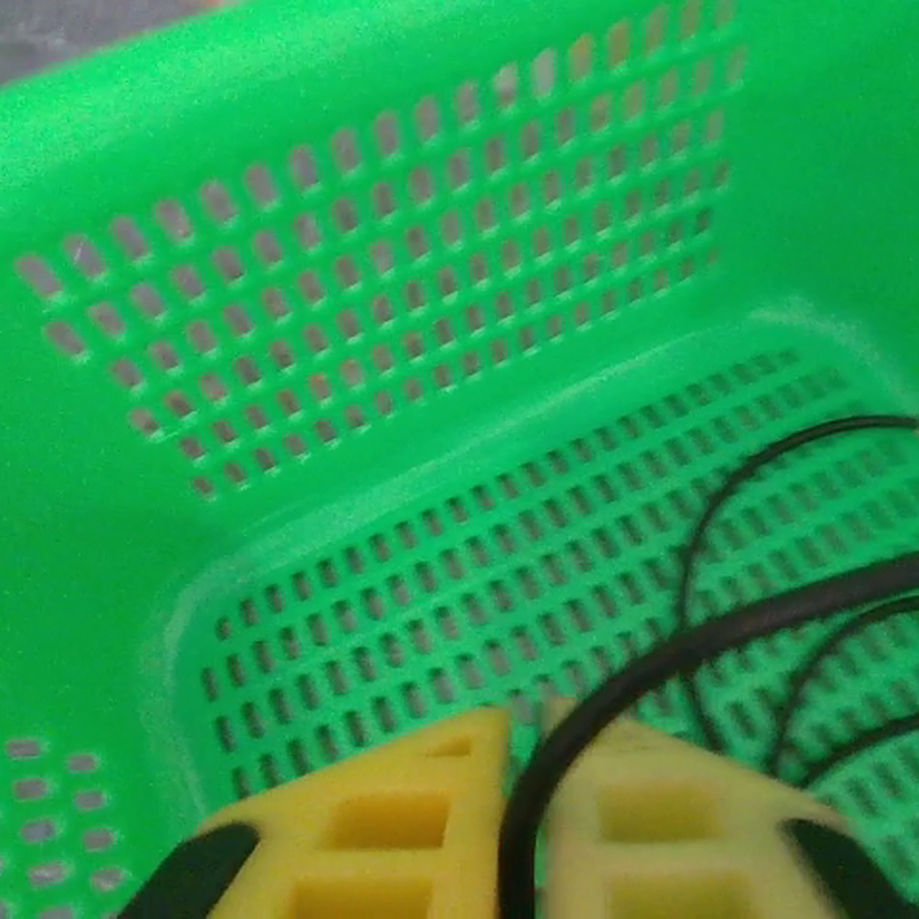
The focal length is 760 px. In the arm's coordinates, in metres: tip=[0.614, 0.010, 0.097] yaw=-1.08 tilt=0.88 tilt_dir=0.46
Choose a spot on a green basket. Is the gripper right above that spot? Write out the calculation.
Green basket: pixel (358, 334)
Spot straight below the gripper: (524, 764)
Gap right in the picture ≈ -0.034 m
Gap up in the picture ≈ 0.079 m
Picture right, in the arm's axes = (cos(yaw), sin(yaw)) = (cos(-1.08), sin(-1.08)) = (0.471, -0.882)
Picture up, in the arm's axes = (-sin(yaw), cos(yaw)) = (0.882, 0.471)
Move = gap right · picture right + gap up · picture up = -0.034 · (0.471, -0.882) + 0.079 · (0.882, 0.471) = (0.054, 0.067) m
Target = tip + move = (0.614, 0.010) + (0.054, 0.067) = (0.668, 0.077) m
Distance to move = √(0.054² + 0.067²) = 0.086 m
Lined up (within 0.02 m)? 0.086 ≥ 0.02, so no
